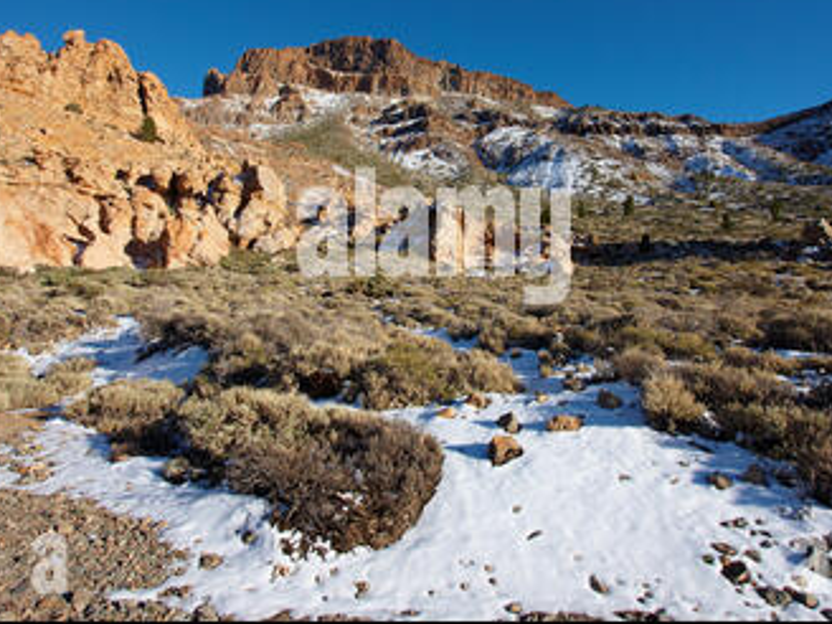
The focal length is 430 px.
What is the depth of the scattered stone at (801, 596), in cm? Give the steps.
Opposite edges: (783, 591), (819, 604)
Actual size: about 24.2 cm
Apparent size = sqrt((819 - 783)^2 + (604 - 591)^2) = 38 px
Distance = focal length * actual size / apparent size = 430 * 24.2 / 38 = 273.8 cm
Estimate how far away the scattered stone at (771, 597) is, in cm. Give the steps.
Opposite edges: (755, 591), (791, 601)
Actual size: about 23.4 cm
Apparent size = sqrt((791 - 755)^2 + (601 - 591)^2) = 37 px
Distance = focal length * actual size / apparent size = 430 * 23.4 / 37 = 271.9 cm
